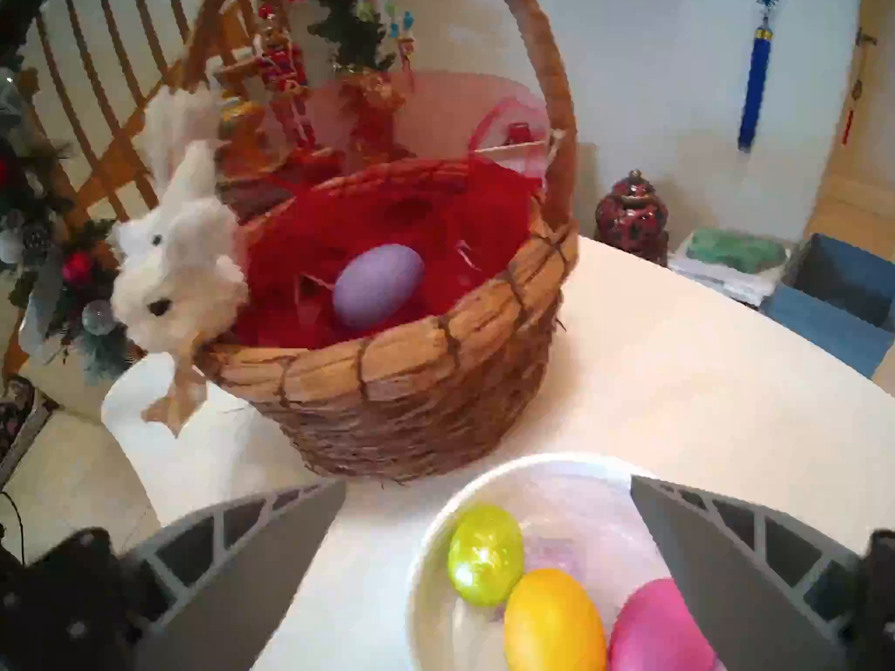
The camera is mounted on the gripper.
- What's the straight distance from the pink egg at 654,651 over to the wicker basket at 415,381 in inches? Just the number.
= 5.6
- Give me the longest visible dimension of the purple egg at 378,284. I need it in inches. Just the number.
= 2.1
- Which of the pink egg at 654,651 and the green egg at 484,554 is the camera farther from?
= green egg
